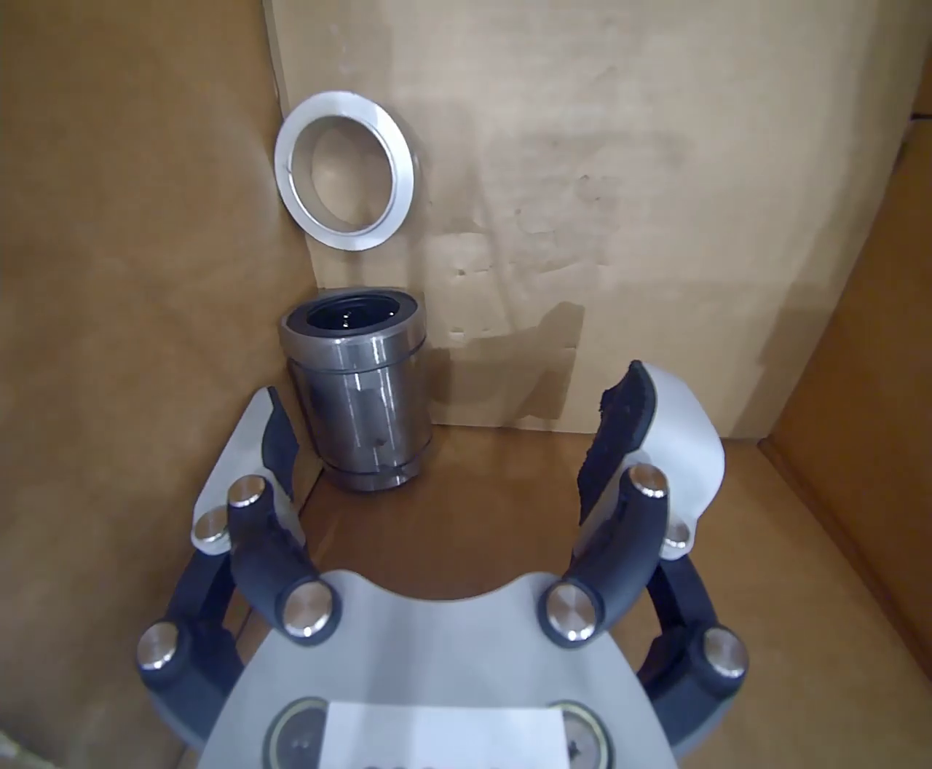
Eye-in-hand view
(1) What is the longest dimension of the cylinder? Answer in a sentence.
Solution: That's around 8.1 cm.
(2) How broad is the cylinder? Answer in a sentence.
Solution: I'd estimate 4.5 cm.
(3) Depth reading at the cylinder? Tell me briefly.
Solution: Around 10.9 cm.
